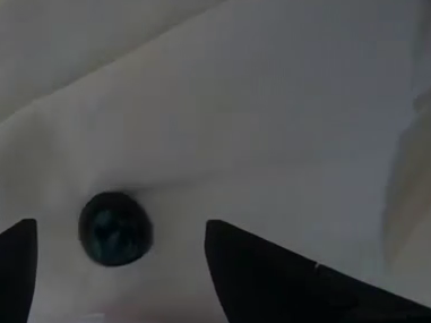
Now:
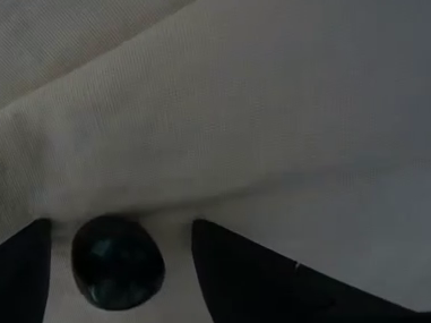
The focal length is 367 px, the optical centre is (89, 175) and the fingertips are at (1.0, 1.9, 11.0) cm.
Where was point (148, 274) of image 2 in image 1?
[140, 238]
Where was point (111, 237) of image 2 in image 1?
[110, 209]
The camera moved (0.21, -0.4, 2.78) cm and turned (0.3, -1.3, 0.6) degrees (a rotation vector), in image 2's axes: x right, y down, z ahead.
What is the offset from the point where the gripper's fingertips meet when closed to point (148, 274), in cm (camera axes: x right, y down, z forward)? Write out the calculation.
Same point in image 1: (140, 238)
Lens distortion: small
With the camera's turn undone = (140, 238) rotated by (-0.3, 1.3, -0.6) degrees = (149, 240)
Disparity in y = 240 - 274 = -34 px
Pixels from centre = 240 - 175 = 65 px
Depth = (focal length * move down - pixels from centre * move ahead) / disparity = (367 * (-0.4) - 65 * 2.78) / (-34) = (-146.8 - 180.7) / (-34) = -327.5 / (-34) = 9.6 cm
Right of the camera = (x - centre x) * depth / focal length = (148 - 89) * 9.6 / 367 = 1.5 cm
Down from the camera = (y - centre y) * depth / focal length = (274 - 175) * 9.6 / 367 = 2.6 cm
Offset = (right, down, depth) - fingertips = (1.5, 2.6, 9.6) - (1.0, 1.9, 11.0) = (0.5, 0.7, -1.4) cm
Would the fingertips close on that exact spot? yes
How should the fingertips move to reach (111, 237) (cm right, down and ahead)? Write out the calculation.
Same point in image 1: (110, 209)
Lens distortion: small
With the camera's turn undone = (110, 209) rotated by (-0.3, 1.3, -0.6) degrees = (119, 211)
Disparity in y = 211 - 237 = -26 px
Pixels from centre = 211 - 175 = 36 px
Depth = (focal length * move down - pixels from centre * move ahead) / disparity = (367 * (-0.4) - 36 * 2.78) / (-26) = (-146.8 - 100.08) / (-26) = -246.88 / (-26) = 9.5 cm
Right of the camera = (x - centre x) * depth / focal length = (111 - 89) * 9.5 / 367 = 0.6 cm
Down from the camera = (y - centre y) * depth / focal length = (237 - 175) * 9.5 / 367 = 1.6 cm
Offset = (right, down, depth) - fingertips = (0.6, 1.6, 9.5) - (1.0, 1.9, 11.0) = (-0.4, -0.3, -1.5) cm
Would the fingertips close on that exact spot? yes
